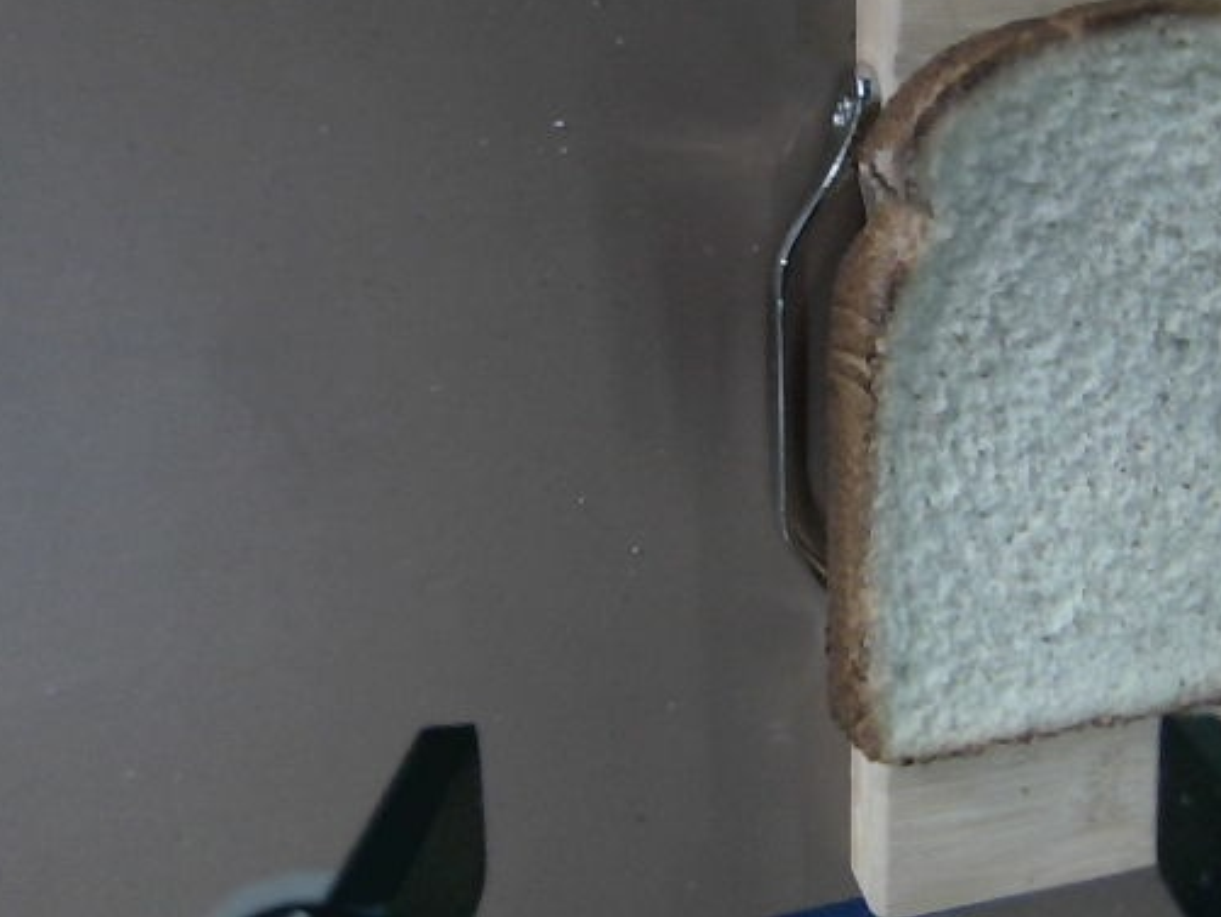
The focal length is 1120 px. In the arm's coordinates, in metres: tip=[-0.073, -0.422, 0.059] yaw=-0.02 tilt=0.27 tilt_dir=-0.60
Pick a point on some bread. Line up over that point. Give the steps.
Bread: at (1115, 322)
Going straight down, the gripper lands at: (715, 558)
Gap right in the image ≈ 0.064 m
Gap up in the image ≈ 0.050 m
Image right, in the arm's axes = (cos(yaw), sin(yaw)) = (cos(-0.02), sin(-0.02)) = (1.000, -0.020)
Image up, in the arm's axes = (-sin(yaw), cos(yaw)) = (0.020, 1.000)
Move = gap right × image right + gap up × image up = 0.064 × (1.000, -0.020) + 0.050 × (0.020, 1.000) = (0.065, 0.049) m
Target = tip + move = (-0.073, -0.422) + (0.065, 0.049) = (-0.008, -0.373) m
Length of the move = √(0.065² + 0.049²) = 0.081 m
Lined up before moving (within 0.02 m)? 0.081 ≥ 0.02, so no
